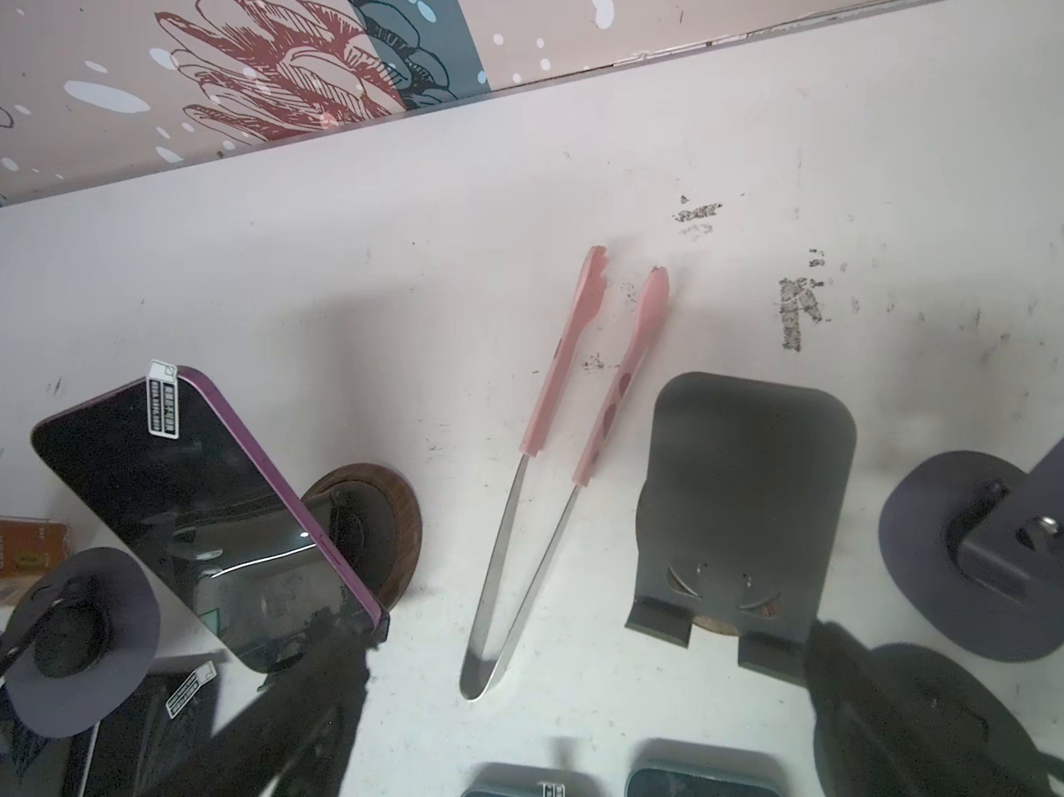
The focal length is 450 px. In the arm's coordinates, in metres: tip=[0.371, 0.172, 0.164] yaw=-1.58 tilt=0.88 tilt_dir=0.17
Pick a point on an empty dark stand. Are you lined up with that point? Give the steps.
Empty dark stand: at (742, 494)
Going straight down, the gripper lands at: (634, 619)
Gap right in the image ≈ 0.043 m
Gap up in the image ≈ 0.039 m
Image right, in the arm's axes = (cos(yaw), sin(yaw)) = (cos(-1.58), sin(-1.58)) = (-0.009, -1.000)
Image up, in the arm's axes = (-sin(yaw), cos(yaw)) = (1.000, -0.009)
Move = gap right × image right + gap up × image up = 0.043 × (-0.009, -1.000) + 0.039 × (1.000, -0.009) = (0.039, -0.043) m
Target = tip + move = (0.371, 0.172) + (0.039, -0.043) = (0.410, 0.129) m
Length of the move = √(0.039² + (-0.043)²) = 0.058 m
Lined up (within 0.02 m)? 0.058 ≥ 0.02, so no
